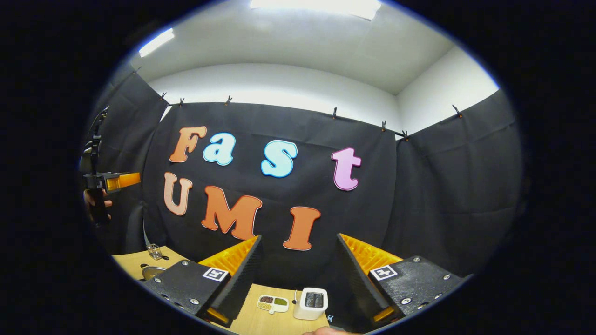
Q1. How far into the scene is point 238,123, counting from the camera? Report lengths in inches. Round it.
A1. about 32 inches

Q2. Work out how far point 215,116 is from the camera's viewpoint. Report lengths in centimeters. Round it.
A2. about 83 centimeters

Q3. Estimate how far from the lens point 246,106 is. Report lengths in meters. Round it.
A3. about 0.85 meters

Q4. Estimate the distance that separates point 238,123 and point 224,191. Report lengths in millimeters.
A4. about 468 millimeters

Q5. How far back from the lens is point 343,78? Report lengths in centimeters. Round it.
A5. about 168 centimeters

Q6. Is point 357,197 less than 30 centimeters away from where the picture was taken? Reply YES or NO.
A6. NO

